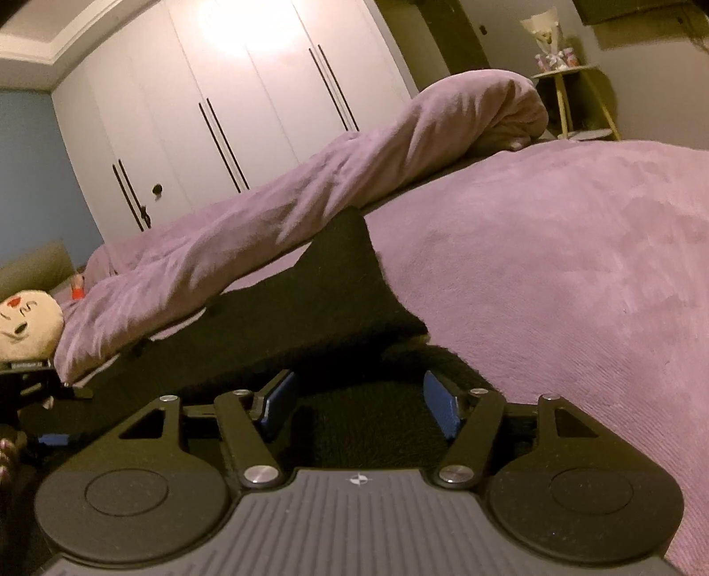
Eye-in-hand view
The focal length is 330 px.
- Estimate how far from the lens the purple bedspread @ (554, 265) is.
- 17.9 centimetres
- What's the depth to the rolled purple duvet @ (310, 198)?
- 53.1 centimetres
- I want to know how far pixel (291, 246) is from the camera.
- 54.0 centimetres
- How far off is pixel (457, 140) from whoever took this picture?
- 55.3 centimetres
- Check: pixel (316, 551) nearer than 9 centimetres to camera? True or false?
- true
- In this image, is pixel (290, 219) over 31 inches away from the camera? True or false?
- false
